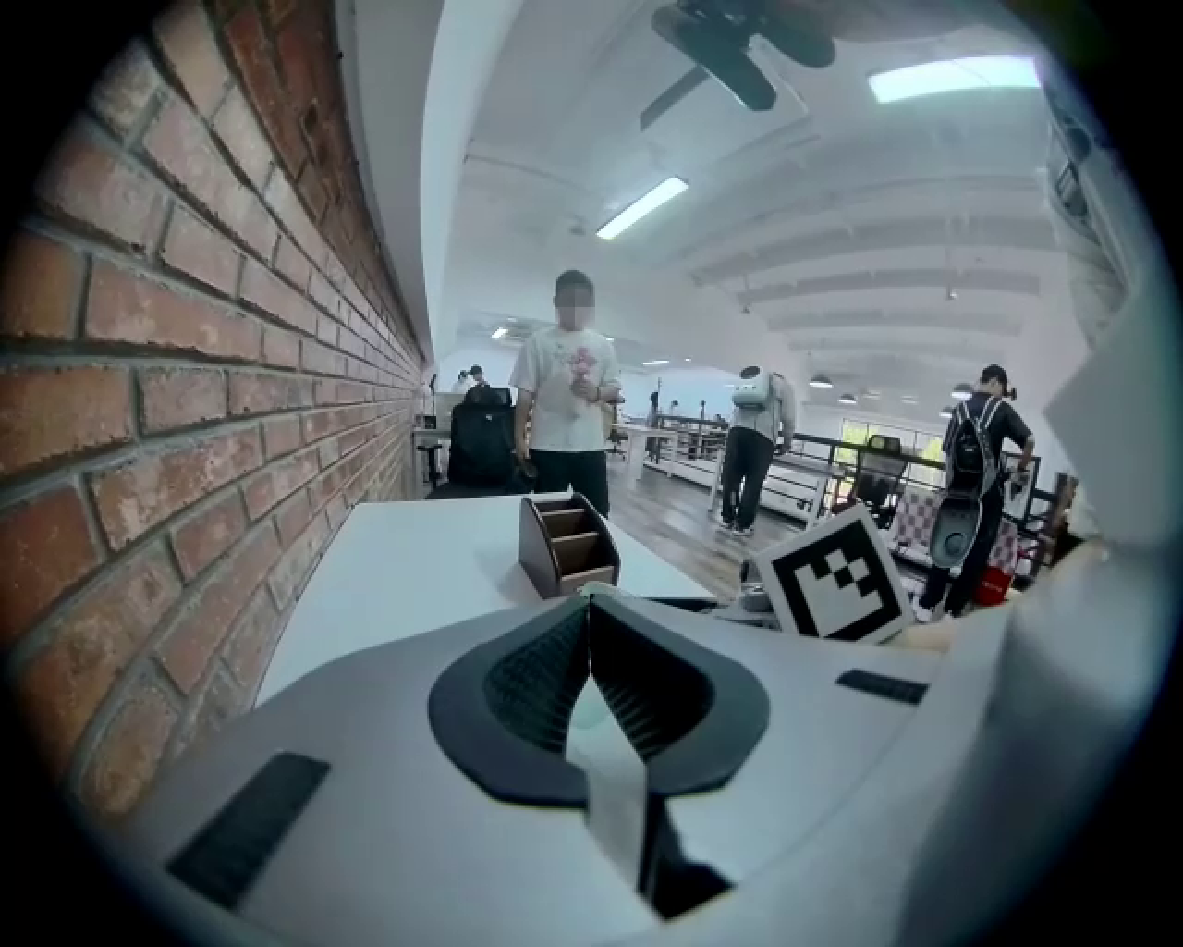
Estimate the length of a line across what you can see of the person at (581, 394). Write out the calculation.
Actual size: about 48.1 cm
Opposite edges: (518, 401), (619, 390)
Size in the image = sqrt((619 - 518)^2 + (401 - 390)^2) = 102 px
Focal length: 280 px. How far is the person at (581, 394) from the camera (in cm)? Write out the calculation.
Depth = focal length * actual size / size in the image = 280 * 48.1 / 102 = 132.0 cm
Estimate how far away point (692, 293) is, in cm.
368.5
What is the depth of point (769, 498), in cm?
298.7
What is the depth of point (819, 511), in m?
2.255
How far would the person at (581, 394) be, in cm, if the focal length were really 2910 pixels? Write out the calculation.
Depth = focal length * actual size / size in the image = 2910 * 48.1 / 102 = 1372.3 cm
